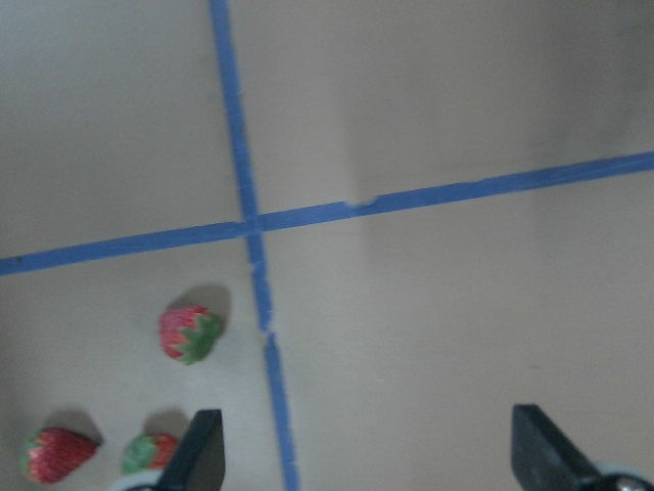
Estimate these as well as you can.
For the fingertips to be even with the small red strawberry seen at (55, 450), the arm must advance 0.100 meters.
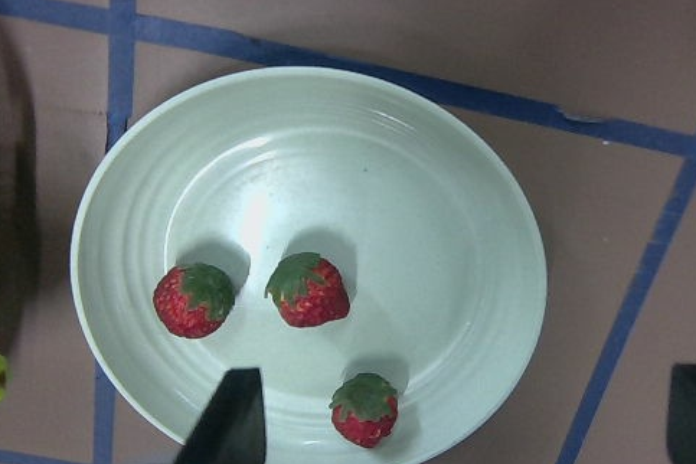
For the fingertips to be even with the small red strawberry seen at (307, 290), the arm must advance 0.114 meters.
